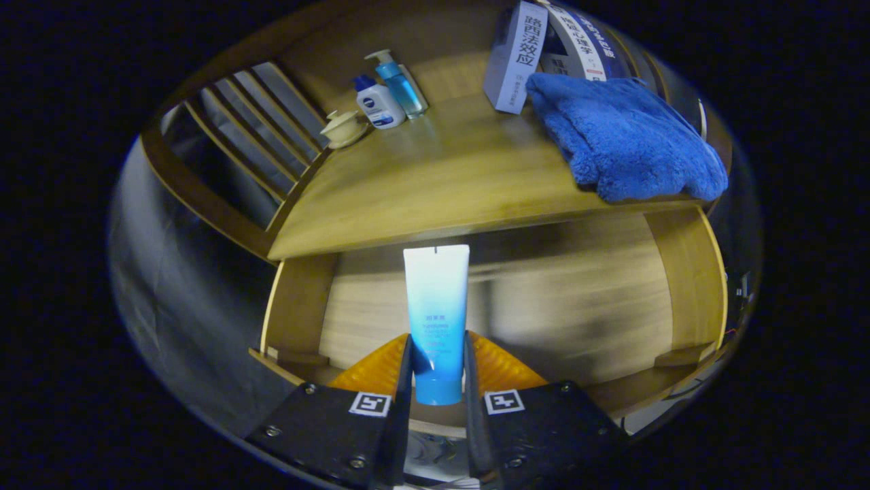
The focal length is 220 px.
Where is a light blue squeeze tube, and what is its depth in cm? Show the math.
Pixel: (436, 264)
Edges: (410, 324), (465, 324)
Apparent size = 465 - 410 = 55 px
Real size ≈ 3.3 cm
Depth = focal length * real size / apparent size = 220 * 3.3 / 55 = 13.2 cm
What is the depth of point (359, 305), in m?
0.303
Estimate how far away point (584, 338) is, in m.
0.187
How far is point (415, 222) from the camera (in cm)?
18.3
